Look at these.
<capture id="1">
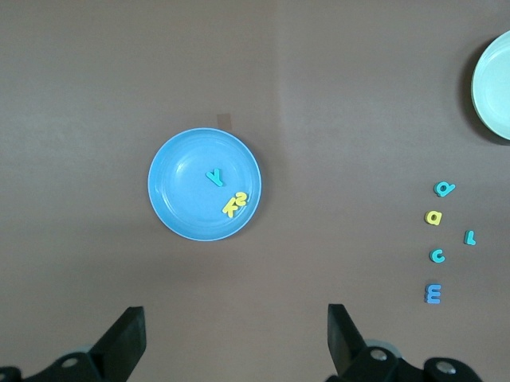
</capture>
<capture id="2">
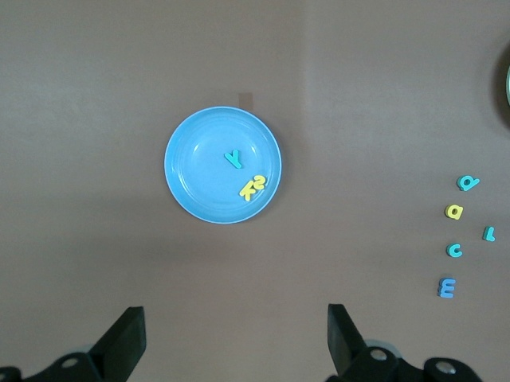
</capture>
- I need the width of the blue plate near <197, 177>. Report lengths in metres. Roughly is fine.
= 0.20
